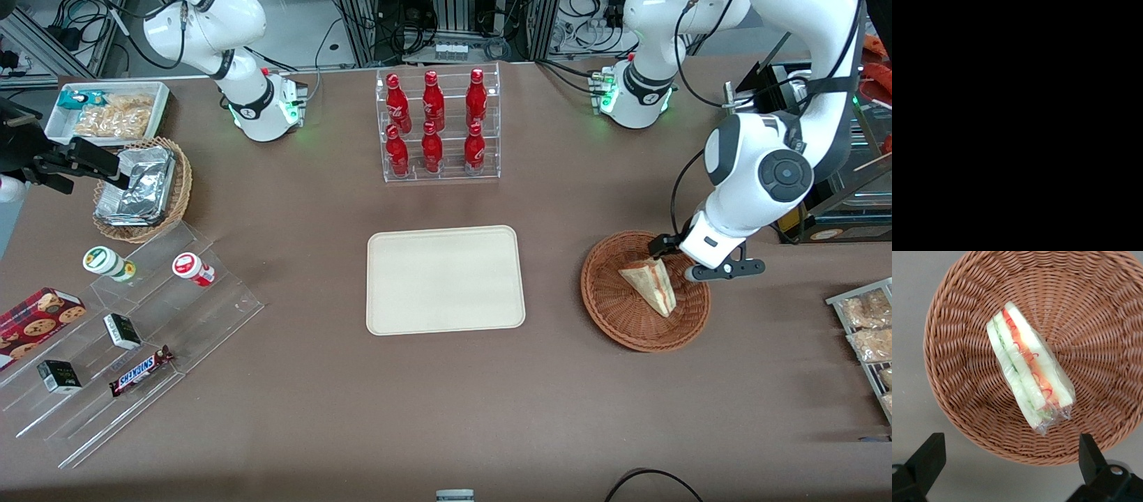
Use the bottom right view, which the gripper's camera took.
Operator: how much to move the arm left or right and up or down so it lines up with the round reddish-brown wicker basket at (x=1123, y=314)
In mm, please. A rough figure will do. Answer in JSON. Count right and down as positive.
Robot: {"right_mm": 131, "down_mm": -93}
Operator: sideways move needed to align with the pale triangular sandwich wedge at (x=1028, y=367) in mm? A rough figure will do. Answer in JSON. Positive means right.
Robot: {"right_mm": 10}
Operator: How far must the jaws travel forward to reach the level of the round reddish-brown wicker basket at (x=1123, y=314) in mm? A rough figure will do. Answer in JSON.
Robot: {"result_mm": 143}
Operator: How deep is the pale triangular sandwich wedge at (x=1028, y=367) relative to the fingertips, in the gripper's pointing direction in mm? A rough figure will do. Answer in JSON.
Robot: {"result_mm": 72}
